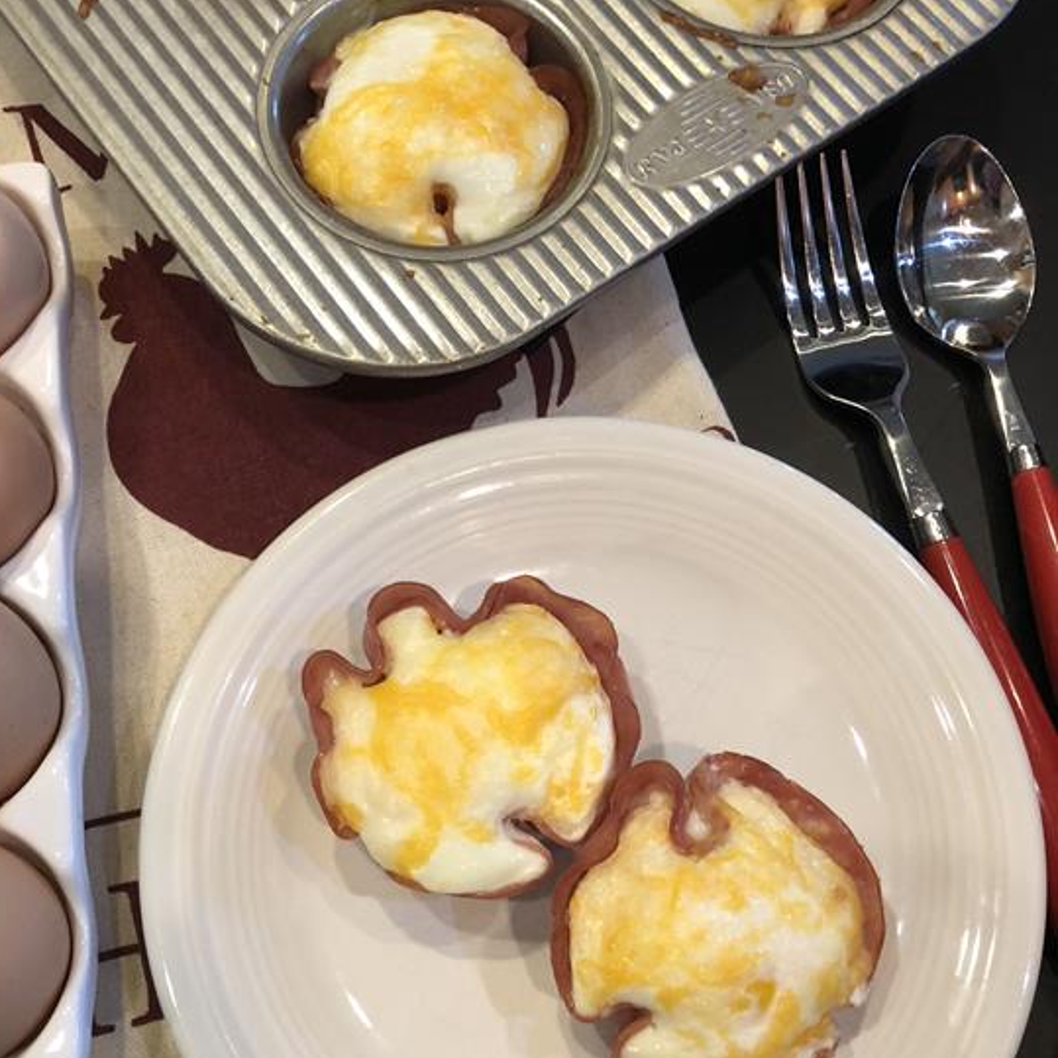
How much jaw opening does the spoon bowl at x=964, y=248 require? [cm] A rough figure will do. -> About 3 cm
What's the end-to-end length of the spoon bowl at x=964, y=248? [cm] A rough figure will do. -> About 5 cm
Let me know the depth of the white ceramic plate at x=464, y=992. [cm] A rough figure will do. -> About 35 cm
